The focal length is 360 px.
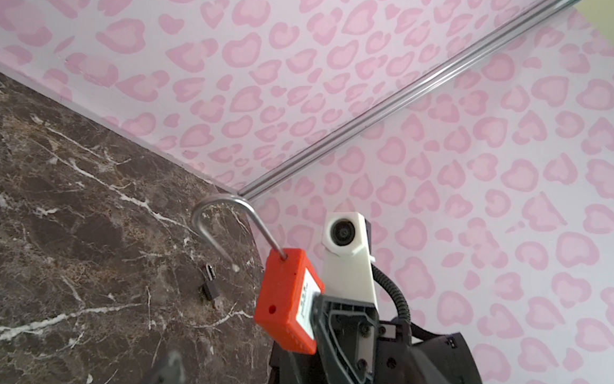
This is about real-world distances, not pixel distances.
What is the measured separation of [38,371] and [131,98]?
402mm

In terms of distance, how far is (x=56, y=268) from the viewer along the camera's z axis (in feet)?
1.229

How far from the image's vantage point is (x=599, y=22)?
32.80 inches

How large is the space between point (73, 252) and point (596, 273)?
904 mm

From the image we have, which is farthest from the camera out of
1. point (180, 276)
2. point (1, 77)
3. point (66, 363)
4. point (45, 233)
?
point (180, 276)

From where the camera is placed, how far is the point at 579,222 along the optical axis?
2.520 ft

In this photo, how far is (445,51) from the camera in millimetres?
872

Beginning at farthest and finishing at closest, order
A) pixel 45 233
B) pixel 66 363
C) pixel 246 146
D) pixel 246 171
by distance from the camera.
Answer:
pixel 246 171, pixel 246 146, pixel 45 233, pixel 66 363

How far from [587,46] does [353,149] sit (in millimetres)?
568

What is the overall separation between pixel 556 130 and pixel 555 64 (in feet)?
0.496

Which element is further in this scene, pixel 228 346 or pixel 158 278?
pixel 228 346

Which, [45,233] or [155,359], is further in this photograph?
[155,359]

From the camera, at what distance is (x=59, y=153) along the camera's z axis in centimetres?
44.4

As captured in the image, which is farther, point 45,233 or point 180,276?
point 180,276

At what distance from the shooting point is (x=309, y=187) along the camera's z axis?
0.974 meters

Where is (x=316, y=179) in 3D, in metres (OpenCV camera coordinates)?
(0.021, -0.035, 0.974)

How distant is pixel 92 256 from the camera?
424mm

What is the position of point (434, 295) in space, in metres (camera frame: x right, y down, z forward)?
(0.278, 0.209, 0.822)

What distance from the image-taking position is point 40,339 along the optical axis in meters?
0.330

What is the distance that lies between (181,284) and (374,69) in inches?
23.07

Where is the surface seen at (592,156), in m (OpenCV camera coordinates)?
(0.602, -0.074, 0.784)

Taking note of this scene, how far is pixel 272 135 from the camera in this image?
851 mm

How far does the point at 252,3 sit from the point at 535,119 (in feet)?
2.242
